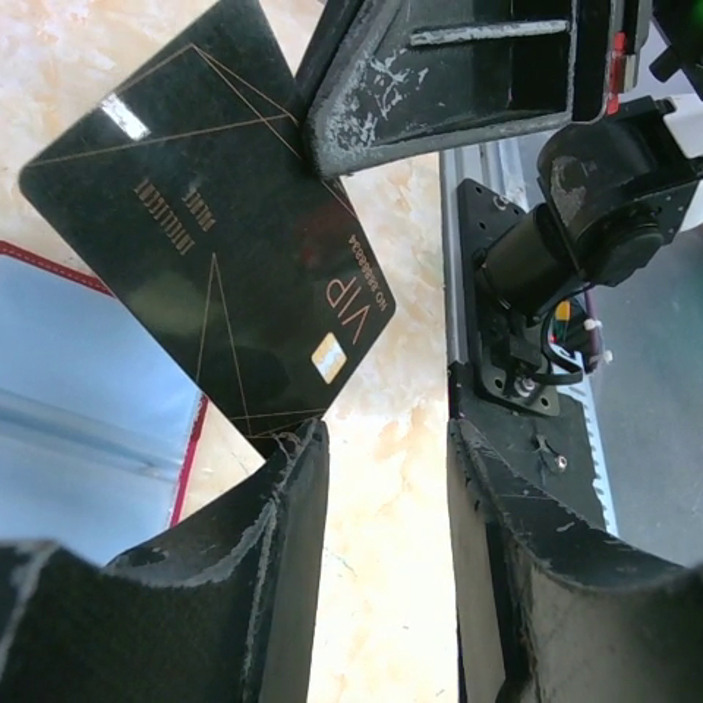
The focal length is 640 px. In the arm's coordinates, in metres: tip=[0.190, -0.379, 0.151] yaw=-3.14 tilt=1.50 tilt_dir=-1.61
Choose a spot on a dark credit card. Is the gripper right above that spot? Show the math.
Dark credit card: at (175, 186)
Where the gripper would land: (203, 581)
Offset right in the picture ≈ -0.062 m
Offset up in the picture ≈ 0.012 m
Picture right, in the arm's axes = (cos(yaw), sin(yaw)) = (cos(-3.14), sin(-3.14)) = (-1.000, -0.002)
Picture up, in the arm's axes = (-sin(yaw), cos(yaw)) = (0.002, -1.000)
Move = offset right × picture right + offset up × picture up = -0.062 × (-1.000, -0.002) + 0.012 × (0.002, -1.000) = (0.062, -0.012) m
Target = tip + move = (0.190, -0.379) + (0.062, -0.012) = (0.252, -0.391) m
Distance to move = √(0.062² + (-0.012)²) = 0.063 m
Lined up (within 0.02 m)? 0.063 ≥ 0.02, so no
